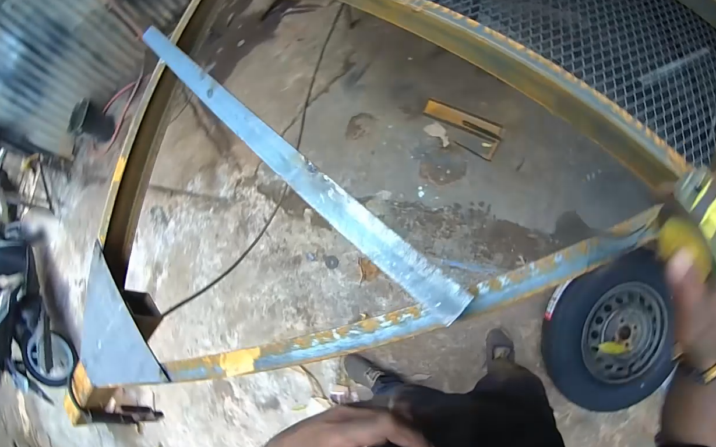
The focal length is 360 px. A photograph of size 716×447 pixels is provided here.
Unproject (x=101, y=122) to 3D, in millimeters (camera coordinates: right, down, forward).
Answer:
(-1732, -636, 1873)

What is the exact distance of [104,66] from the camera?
5.772 feet

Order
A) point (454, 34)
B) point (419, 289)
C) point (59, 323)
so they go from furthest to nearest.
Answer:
point (59, 323) → point (454, 34) → point (419, 289)

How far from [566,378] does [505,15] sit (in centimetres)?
114.7

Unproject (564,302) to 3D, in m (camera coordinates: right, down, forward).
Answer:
(0.685, 0.276, 1.035)

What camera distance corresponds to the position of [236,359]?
44.7cm

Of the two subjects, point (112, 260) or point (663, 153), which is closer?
point (663, 153)

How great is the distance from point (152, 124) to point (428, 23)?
2.013 feet

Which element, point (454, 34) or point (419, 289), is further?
point (454, 34)

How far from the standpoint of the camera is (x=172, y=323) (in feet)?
5.258

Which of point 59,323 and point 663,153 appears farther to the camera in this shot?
point 59,323

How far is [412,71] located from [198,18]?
3.286 ft

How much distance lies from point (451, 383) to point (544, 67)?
1.150m

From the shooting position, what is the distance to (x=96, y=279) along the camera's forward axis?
0.566 m

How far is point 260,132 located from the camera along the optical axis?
41.5 centimetres

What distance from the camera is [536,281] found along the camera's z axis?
1.192 feet

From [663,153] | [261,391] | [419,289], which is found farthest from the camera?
[261,391]

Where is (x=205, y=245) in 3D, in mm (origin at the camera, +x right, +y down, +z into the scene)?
(-747, 116, 1649)

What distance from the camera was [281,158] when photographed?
398mm

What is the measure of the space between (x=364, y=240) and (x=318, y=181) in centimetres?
8.4

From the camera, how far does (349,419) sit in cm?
23.7

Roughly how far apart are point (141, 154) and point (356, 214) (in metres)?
0.571

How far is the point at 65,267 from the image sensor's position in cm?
197.5
